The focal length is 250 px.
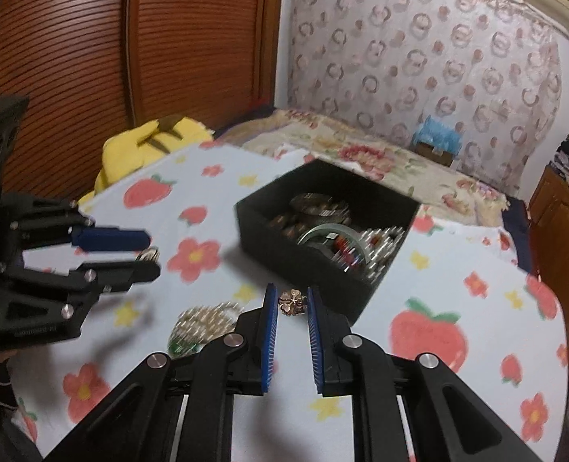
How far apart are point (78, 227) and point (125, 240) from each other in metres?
0.039

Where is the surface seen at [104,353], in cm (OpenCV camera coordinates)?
(-15.2, 10.2, 15.0)

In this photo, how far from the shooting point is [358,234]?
0.236 m

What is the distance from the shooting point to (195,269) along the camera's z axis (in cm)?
22.5

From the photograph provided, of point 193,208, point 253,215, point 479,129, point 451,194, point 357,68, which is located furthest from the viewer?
point 357,68

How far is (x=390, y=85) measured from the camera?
5.230 feet

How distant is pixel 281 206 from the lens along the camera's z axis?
0.858ft

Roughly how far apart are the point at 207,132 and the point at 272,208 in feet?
1.950

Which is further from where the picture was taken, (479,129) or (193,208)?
(479,129)

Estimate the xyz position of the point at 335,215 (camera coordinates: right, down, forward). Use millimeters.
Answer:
(50, -15, 242)

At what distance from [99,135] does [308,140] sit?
92.9 cm

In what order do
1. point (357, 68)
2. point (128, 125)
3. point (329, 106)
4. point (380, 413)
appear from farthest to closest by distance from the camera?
1. point (329, 106)
2. point (357, 68)
3. point (128, 125)
4. point (380, 413)

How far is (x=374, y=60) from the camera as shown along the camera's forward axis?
153.1cm

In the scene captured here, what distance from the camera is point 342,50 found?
1609mm

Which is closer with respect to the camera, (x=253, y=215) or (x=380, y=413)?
(x=380, y=413)

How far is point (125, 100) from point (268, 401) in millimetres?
993

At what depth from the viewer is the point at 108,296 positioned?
19.1 centimetres

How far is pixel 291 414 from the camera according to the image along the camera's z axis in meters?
0.134

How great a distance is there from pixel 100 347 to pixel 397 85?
7.048ft

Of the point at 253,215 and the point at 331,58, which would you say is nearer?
the point at 253,215

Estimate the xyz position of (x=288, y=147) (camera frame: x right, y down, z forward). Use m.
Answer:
(0.017, -0.366, 1.044)

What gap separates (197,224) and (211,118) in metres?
0.967

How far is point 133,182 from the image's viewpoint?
341 mm
